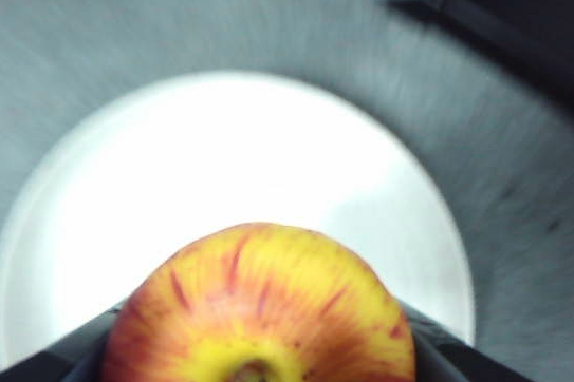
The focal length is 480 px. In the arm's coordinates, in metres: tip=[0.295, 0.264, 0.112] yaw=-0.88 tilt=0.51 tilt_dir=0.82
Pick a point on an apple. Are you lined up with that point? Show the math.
Apple: pixel (264, 328)
Going straight down, the gripper lands at: (259, 307)
Offset right in the image: about 0.004 m
Offset up in the image: about 0.000 m
Image right, in the arm's axes = (cos(yaw), sin(yaw)) = (cos(-0.88), sin(-0.88)) = (0.637, -0.771)
Image up, in the arm's axes = (-sin(yaw), cos(yaw)) = (0.771, 0.637)
Move = offset right * image right + offset up * image up = 0.004 * (0.637, -0.771) + 0.000 * (0.771, 0.637) = (0.003, -0.003) m
Goal = tip + move = (0.295, 0.264) + (0.003, -0.003) = (0.298, 0.261) m
Length of the move = sqrt(0.003^2 + (-0.003)^2) = 0.004 m
Lined up (within 0.02 m)? 0.004 < 0.02, so yes
